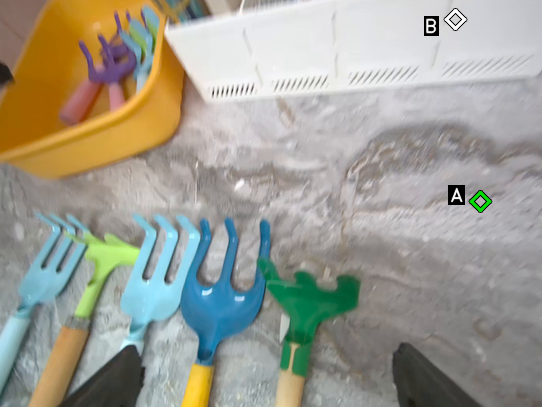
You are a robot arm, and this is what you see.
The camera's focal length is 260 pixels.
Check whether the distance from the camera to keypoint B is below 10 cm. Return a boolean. False
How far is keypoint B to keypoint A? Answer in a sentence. I get 13.3 cm.
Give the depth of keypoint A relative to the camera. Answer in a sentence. Keypoint A sits about 20.3 cm away.
